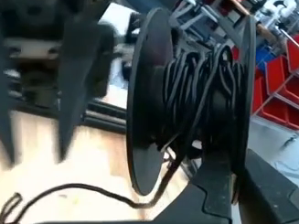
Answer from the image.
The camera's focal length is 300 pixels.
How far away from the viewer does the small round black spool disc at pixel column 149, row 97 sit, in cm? ~12.0 centimetres
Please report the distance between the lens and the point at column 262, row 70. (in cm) ~321.4 centimetres
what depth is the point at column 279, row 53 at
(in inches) ~125.3 inches
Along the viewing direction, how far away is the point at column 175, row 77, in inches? ~4.5 inches
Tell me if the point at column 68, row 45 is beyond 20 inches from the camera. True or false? false
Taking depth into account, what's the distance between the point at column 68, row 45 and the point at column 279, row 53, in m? ~3.434 metres
